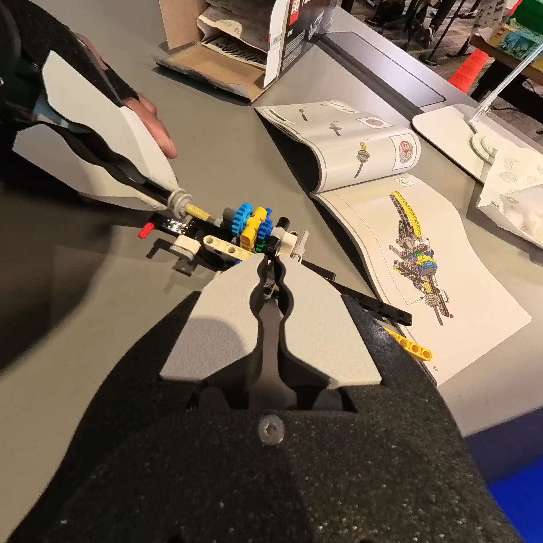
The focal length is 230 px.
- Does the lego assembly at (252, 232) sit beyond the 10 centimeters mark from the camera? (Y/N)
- Y
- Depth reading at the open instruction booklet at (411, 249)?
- Around 20.7 centimeters
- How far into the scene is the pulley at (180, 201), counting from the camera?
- Around 15.7 centimeters
